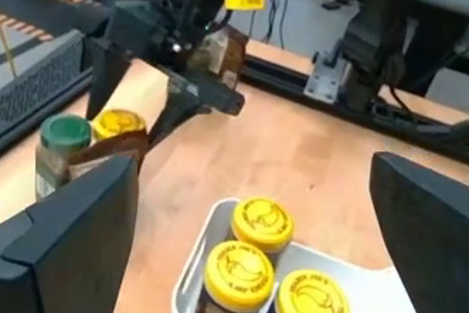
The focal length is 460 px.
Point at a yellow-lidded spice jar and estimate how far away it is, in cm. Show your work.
Position in the image: (238, 274)
Edge pixels: (203, 280), (263, 303)
Apparent size = √((263 - 203)² + (303 - 280)²) = 64 px
Actual size ≈ 4.2 cm
Depth = focal length · actual size / apparent size = 460 · 4.2 / 64 = 30.2 cm
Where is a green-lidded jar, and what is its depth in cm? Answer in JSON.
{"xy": [65, 138], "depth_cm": 39.9}
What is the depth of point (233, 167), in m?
0.58
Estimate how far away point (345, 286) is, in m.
0.42
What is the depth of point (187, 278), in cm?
34.5
